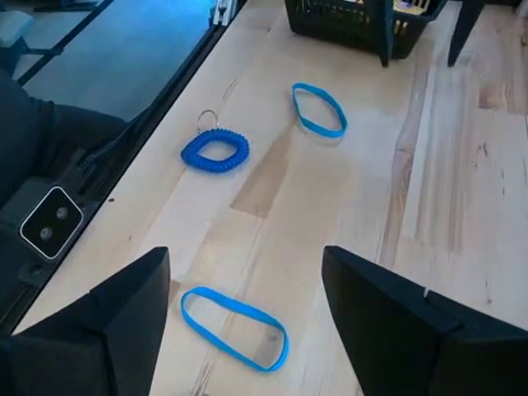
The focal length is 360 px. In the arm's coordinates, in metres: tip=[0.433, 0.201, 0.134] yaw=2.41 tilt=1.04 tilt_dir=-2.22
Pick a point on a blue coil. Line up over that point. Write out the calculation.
Blue coil: pixel (216, 135)
Where the gripper would land: (270, 367)
Error right in the picture ≈ -0.032 m
Error up in the picture ≈ 0.189 m
Picture right, in the arm's axes = (cos(yaw), sin(yaw)) = (cos(2.41), sin(2.41)) = (-0.744, 0.668)
Picture up, in the arm's axes = (-sin(yaw), cos(yaw)) = (-0.668, -0.744)
Move = error right × picture right + error up × picture up = -0.032 × (-0.744, 0.668) + 0.189 × (-0.668, -0.744) = (-0.102, -0.162) m
Target = tip + move = (0.433, 0.201) + (-0.102, -0.162) = (0.331, 0.039) m
Distance to move = √((-0.102)² + (-0.162)²) = 0.191 m
Lined up already (within 0.02 m)? 0.191 ≥ 0.02, so no
